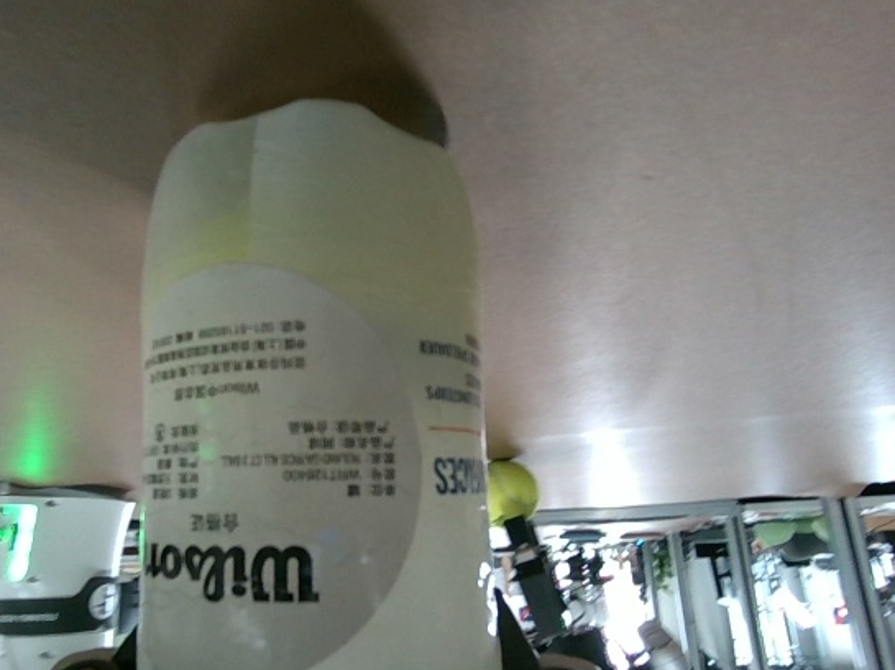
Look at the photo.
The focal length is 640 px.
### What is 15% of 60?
15% of 60 is 9.

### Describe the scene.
The view is upside down, with a large Wilson-labelled container on a plain, pale surface. A yellow-green ball held by something dark, a white device with a green light, and a bright room with glass panels are in the background.

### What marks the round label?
Black printed text, mostly Chinese

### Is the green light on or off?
On

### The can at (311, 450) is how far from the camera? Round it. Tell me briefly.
Close to 4 inches.

